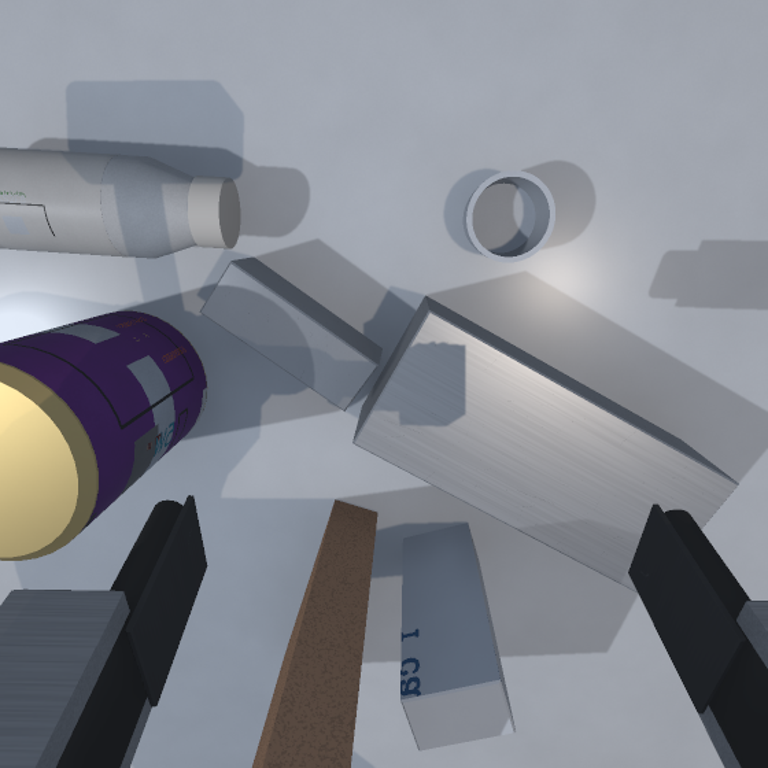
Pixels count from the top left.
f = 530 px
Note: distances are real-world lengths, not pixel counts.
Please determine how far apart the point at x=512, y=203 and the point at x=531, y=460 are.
12 centimeters.
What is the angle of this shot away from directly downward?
16 degrees.
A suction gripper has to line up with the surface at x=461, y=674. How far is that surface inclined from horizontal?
90 degrees.
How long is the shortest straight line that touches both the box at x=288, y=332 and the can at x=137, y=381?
3 centimeters.
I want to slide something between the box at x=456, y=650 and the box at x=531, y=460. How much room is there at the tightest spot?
3 centimeters.
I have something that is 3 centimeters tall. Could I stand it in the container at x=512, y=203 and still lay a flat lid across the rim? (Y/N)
N.
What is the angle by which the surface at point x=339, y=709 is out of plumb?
0 degrees.
